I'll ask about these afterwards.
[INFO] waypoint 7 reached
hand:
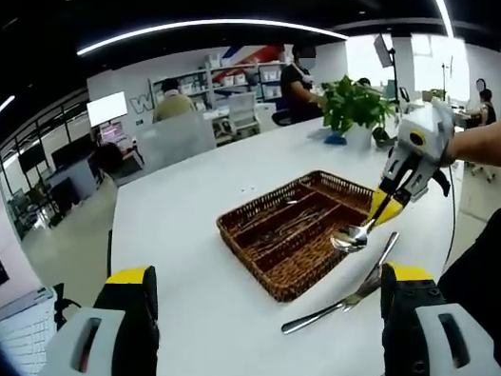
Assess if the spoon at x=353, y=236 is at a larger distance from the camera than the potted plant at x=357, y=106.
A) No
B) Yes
A) No
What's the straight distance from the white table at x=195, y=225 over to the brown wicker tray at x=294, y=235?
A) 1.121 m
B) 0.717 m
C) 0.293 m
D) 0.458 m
C) 0.293 m
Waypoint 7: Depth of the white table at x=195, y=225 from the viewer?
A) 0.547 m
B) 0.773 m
A) 0.547 m
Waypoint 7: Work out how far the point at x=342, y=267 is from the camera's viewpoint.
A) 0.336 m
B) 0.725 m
A) 0.336 m
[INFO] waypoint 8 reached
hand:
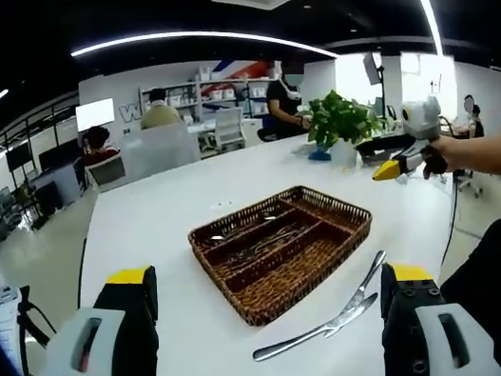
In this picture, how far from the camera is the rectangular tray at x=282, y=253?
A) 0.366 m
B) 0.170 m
A) 0.366 m
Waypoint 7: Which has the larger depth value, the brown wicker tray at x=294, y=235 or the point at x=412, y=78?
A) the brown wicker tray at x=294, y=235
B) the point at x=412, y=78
B) the point at x=412, y=78
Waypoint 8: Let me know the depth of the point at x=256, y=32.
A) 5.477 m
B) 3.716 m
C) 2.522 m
B) 3.716 m
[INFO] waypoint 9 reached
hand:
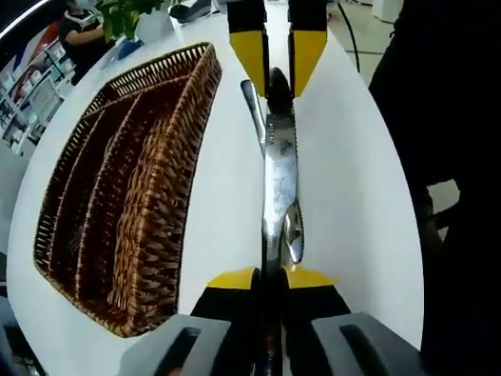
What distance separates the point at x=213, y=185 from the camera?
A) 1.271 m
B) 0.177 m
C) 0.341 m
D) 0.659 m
B) 0.177 m
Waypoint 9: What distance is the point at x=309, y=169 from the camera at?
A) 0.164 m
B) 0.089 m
A) 0.164 m
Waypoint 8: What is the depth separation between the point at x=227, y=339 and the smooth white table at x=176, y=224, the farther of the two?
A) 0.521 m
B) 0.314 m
B) 0.314 m
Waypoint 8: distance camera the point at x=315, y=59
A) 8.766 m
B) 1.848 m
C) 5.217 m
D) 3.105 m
C) 5.217 m
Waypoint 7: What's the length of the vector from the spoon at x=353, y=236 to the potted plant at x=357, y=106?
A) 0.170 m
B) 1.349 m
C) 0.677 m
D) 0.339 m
C) 0.677 m
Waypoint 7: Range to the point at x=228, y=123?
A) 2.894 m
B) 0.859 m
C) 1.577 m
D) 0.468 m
A) 2.894 m
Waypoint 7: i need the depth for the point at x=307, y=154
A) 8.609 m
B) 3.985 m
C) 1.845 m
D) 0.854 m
D) 0.854 m
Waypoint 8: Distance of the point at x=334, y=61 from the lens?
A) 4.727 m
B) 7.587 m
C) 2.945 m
A) 4.727 m
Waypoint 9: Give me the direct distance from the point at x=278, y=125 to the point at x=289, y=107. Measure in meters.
0.016 m
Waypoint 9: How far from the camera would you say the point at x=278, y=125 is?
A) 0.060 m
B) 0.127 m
B) 0.127 m
